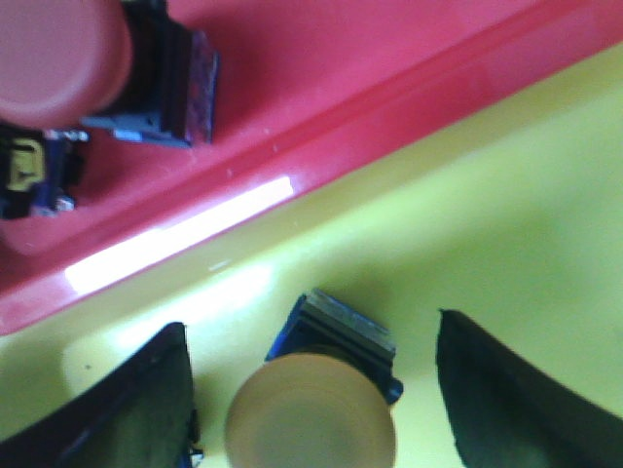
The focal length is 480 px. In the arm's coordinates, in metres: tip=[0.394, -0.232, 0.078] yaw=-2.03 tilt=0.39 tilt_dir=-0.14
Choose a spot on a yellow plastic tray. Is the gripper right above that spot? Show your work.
Yellow plastic tray: pixel (507, 215)
Going straight down, the gripper lands at: (320, 354)
Error right in the picture ≈ 0.060 m
Error up in the picture ≈ 0.033 m
Picture right, in the arm's axes = (cos(yaw), sin(yaw)) = (cos(-2.03), sin(-2.03)) = (-0.443, -0.896)
Picture up, in the arm's axes = (-sin(yaw), cos(yaw)) = (0.896, -0.443)
Move = error right · picture right + error up · picture up = 0.060 · (-0.443, -0.896) + 0.033 · (0.896, -0.443) = (0.003, -0.068) m
Target = tip + move = (0.394, -0.232) + (0.003, -0.068) = (0.397, -0.300) m
Distance to move = √(0.003² + (-0.068)²) = 0.068 m
Lined up (within 0.02 m)? 0.068 ≥ 0.02, so no
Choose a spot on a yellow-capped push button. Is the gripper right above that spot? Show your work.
Yellow-capped push button: pixel (313, 434)
Going straight down, the gripper lands at: (320, 354)
Error right in the picture ≈ 0.000 m
Error up in the picture ≈ -0.012 m
Picture right, in the arm's axes = (cos(yaw), sin(yaw)) = (cos(-2.03), sin(-2.03)) = (-0.443, -0.896)
Picture up, in the arm's axes = (-sin(yaw), cos(yaw)) = (0.896, -0.443)
Move = error right · picture right + error up · picture up = 0.000 · (-0.443, -0.896) + (-0.012) · (0.896, -0.443) = (-0.011, 0.005) m
Target = tip + move = (0.394, -0.232) + (-0.011, 0.005) = (0.383, -0.227) m
Distance to move = √((-0.011)² + 0.005²) = 0.012 m
Lined up (within 0.02 m)? 0.012 < 0.02, so yes
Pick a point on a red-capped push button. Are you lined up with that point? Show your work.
Red-capped push button: pixel (57, 54)
Going straight down, the gripper lands at: (320, 354)
Error right in the picture ≈ -0.049 m
Error up in the picture ≈ 0.067 m
Picture right, in the arm's axes = (cos(yaw), sin(yaw)) = (cos(-2.03), sin(-2.03)) = (-0.443, -0.896)
Picture up, in the arm's axes = (-sin(yaw), cos(yaw)) = (0.896, -0.443)
Move = error right · picture right + error up · picture up = -0.049 · (-0.443, -0.896) + 0.067 · (0.896, -0.443) = (0.082, 0.014) m
Target = tip + move = (0.394, -0.232) + (0.082, 0.014) = (0.476, -0.218) m
Distance to move = √(0.082² + 0.014²) = 0.083 m
Lined up (within 0.02 m)? 0.083 ≥ 0.02, so no
